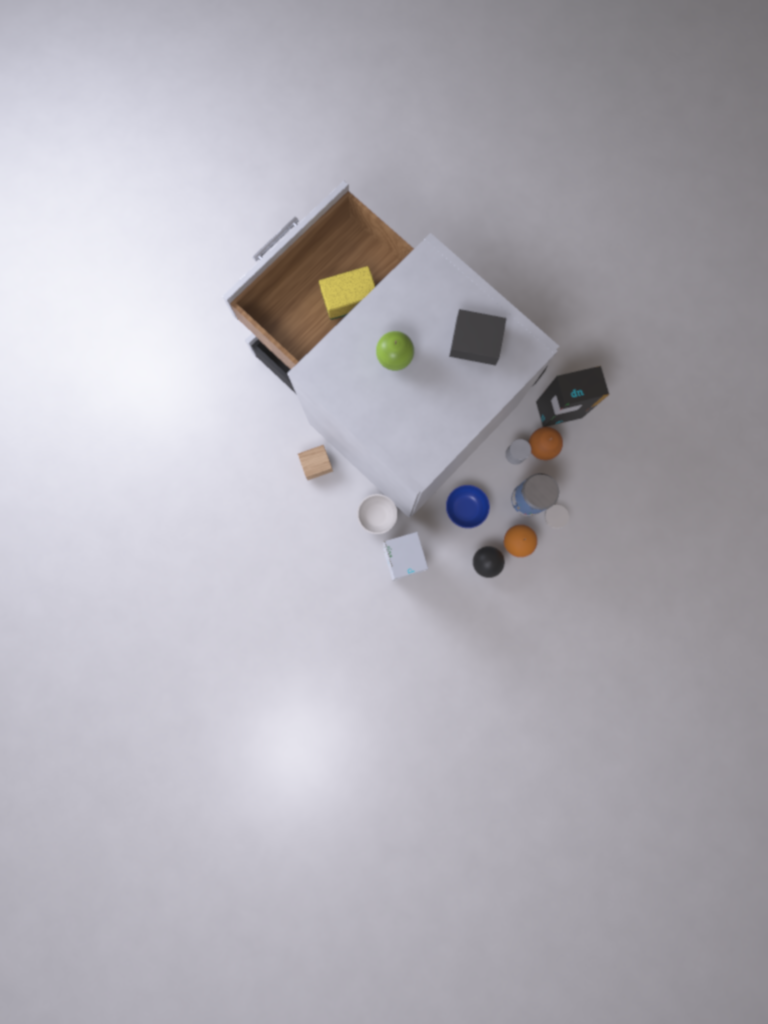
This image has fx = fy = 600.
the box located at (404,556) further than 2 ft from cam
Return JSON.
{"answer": true}
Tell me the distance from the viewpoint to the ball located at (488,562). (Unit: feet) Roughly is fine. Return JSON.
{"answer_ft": 4}
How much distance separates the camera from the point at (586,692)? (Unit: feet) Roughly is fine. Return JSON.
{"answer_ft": 4}
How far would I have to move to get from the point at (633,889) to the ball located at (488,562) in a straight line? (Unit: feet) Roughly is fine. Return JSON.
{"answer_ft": 2}
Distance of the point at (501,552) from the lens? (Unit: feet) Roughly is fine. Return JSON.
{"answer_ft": 4}
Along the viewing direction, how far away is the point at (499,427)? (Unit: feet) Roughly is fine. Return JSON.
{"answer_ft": 4}
